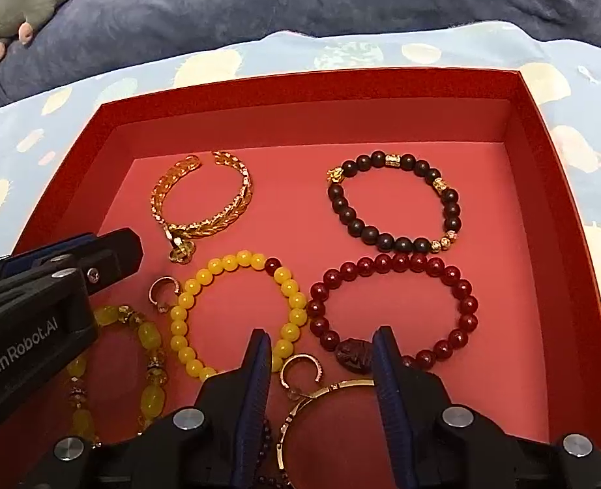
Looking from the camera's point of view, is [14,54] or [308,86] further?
[14,54]

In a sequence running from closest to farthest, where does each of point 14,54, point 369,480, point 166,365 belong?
point 369,480
point 166,365
point 14,54

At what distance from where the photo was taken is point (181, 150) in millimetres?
240

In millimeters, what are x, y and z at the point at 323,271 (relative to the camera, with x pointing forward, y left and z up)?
(177, -10, -12)

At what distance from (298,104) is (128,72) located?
0.794 feet

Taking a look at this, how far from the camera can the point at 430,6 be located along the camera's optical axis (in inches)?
22.83

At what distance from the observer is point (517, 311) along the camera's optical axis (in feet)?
0.480

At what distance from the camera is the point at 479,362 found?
13.9 cm

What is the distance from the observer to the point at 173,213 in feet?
0.708

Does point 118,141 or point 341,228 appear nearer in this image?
point 341,228

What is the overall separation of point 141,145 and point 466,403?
0.231 metres

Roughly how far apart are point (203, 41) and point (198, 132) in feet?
1.894

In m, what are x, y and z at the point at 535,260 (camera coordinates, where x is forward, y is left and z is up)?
(0.151, -0.100, -0.007)

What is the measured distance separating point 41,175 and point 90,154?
11.2 cm

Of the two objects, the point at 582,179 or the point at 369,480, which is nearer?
the point at 369,480

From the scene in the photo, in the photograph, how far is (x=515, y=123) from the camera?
0.173 metres

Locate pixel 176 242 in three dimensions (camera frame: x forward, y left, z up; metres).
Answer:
(0.199, 0.063, 0.001)

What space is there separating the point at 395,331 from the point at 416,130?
0.109 metres

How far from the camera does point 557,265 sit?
0.128m

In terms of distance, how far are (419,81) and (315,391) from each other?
0.148 m

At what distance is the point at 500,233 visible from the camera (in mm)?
168

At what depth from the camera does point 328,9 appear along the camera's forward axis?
62.1 centimetres

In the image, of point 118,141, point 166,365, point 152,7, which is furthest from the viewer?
point 152,7
